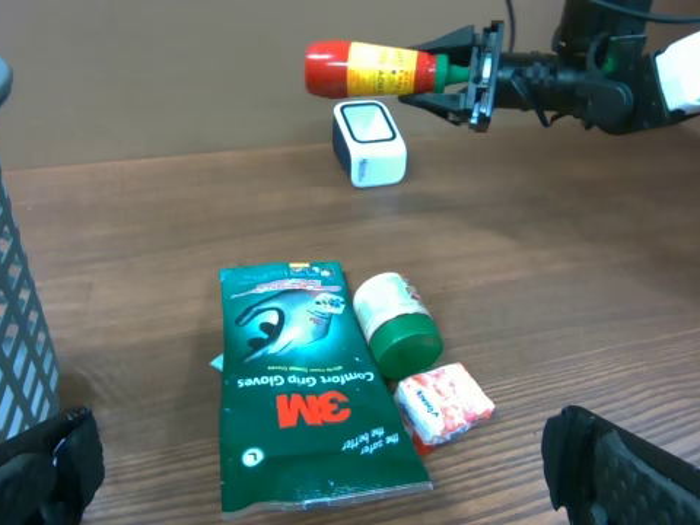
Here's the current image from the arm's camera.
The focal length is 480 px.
* **the surface at <235, 165> observed depth:** 73 cm
* **camera depth of the surface at <264, 347>:** 41 cm
* **the surface at <164, 502> distance from viewpoint:** 35 cm
* **the surface at <54, 153> distance from lens:** 68 cm
* **the surface at <384, 88> distance from the surface at <616, 107>:** 22 cm
* **lens-to-surface at <384, 88> distance:** 50 cm
* **the surface at <616, 107> vs the surface at <327, 45> nearer:** the surface at <616, 107>
